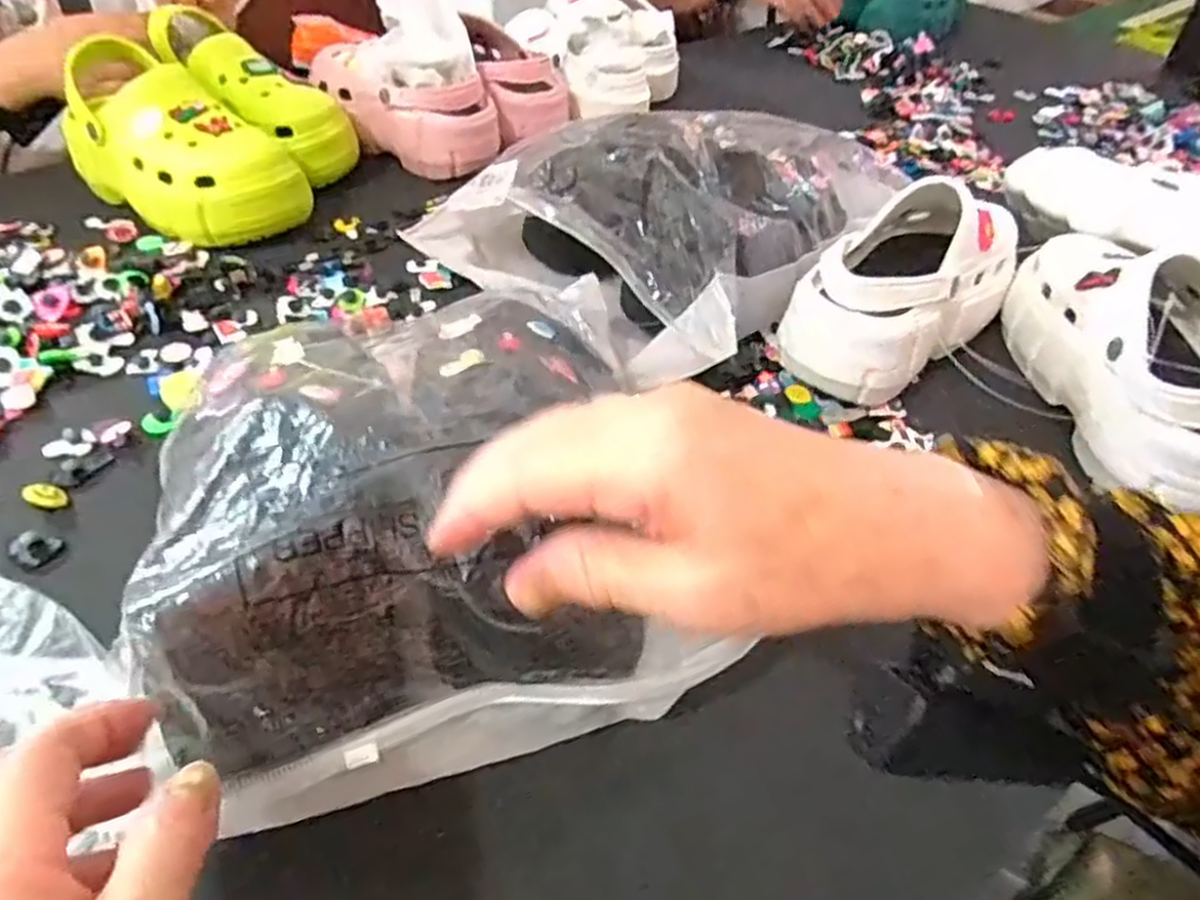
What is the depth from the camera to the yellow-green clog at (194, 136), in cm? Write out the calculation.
Edges: (73, 48), (305, 222)
Physical size across the view ~ 26.2 cm
Apparent size = sqrt((305 - 73)**2 + (222 - 48)**2) = 290 px
Focal length ~ 770 px
Distance = focal length * physical size / apparent size = 770 * 26.2 / 290 = 69.6 cm
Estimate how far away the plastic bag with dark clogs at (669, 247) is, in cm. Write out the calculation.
Edges: (403, 230), (852, 230)
Physical size across the view ~ 36.8 cm
Apparent size = 852 - 403 = 449 px
Distance = focal length * physical size / apparent size = 770 * 36.8 / 449 = 63.1 cm
